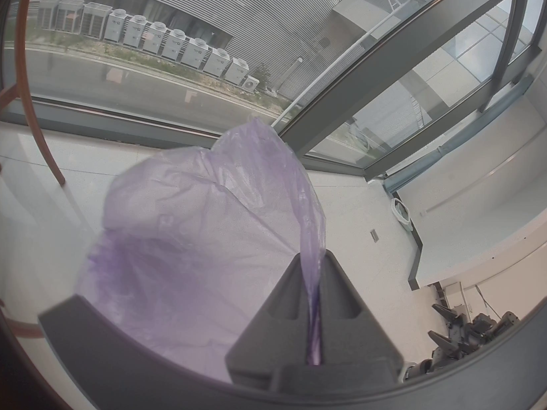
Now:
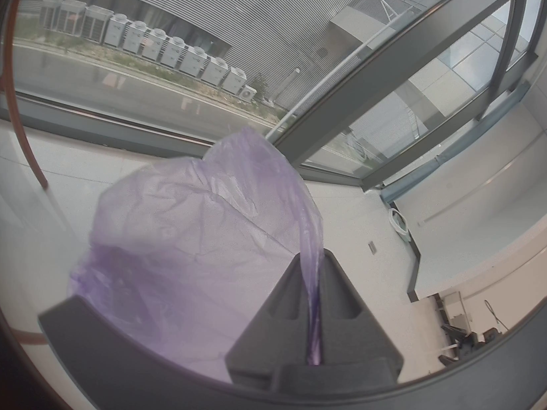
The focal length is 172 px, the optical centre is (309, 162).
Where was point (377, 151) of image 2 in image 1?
[381, 140]
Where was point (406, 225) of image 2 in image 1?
[408, 215]
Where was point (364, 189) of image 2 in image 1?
[367, 179]
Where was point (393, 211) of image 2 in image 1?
[395, 201]
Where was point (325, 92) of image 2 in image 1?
[327, 85]
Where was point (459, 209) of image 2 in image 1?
[460, 200]
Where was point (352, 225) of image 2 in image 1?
[354, 213]
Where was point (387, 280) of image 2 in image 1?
[388, 267]
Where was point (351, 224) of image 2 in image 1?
[354, 212]
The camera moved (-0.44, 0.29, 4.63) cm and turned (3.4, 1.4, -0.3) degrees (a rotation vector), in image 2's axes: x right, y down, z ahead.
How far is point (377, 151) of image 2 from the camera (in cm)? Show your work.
In image 1: (381, 140)
Lens distortion: small
Corrected for the turn = (381, 140) rotated by (-3.4, -1.4, 0.3) degrees = (376, 151)
Parallax in x = 376 - 377 = -1 px, too small to triangulate
Depth by eye ≈ 149.5 cm
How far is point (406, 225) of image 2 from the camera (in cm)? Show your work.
In image 1: (408, 215)
Lens distortion: too large to triangulate
Depth by eye ≈ 234.6 cm
